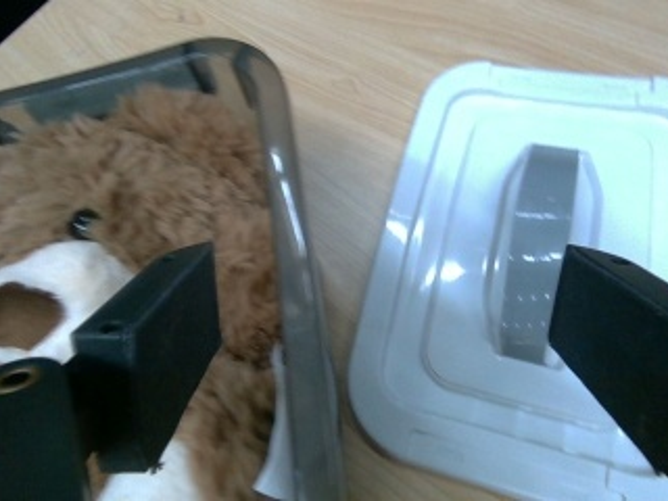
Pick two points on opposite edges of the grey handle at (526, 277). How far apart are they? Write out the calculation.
True size: about 11.2 cm
Endpoints: (511, 356), (553, 147)
Size in pixels = sqrt((553 - 511)^2 + (356 - 147)^2) = 213 px
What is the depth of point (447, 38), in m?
0.32
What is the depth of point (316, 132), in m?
0.30
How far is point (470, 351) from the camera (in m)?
0.23
